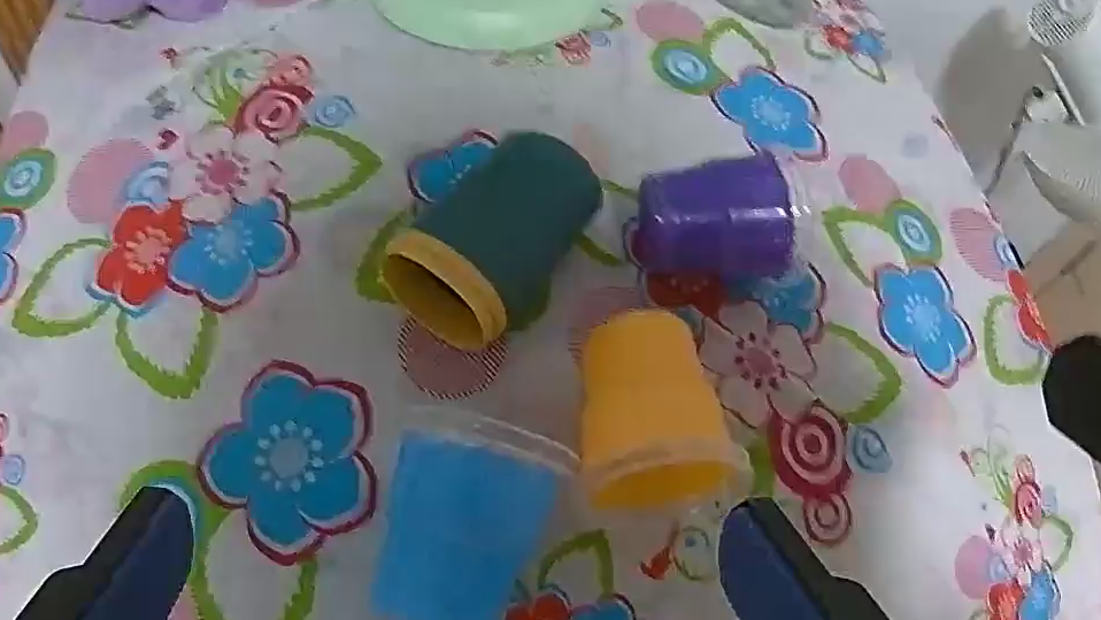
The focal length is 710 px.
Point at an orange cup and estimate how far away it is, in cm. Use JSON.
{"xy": [657, 444], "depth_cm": 25.2}
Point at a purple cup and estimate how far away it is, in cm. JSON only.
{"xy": [721, 216], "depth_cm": 32.8}
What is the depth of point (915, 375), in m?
0.345
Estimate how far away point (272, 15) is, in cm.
47.5
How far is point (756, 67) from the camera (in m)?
0.464
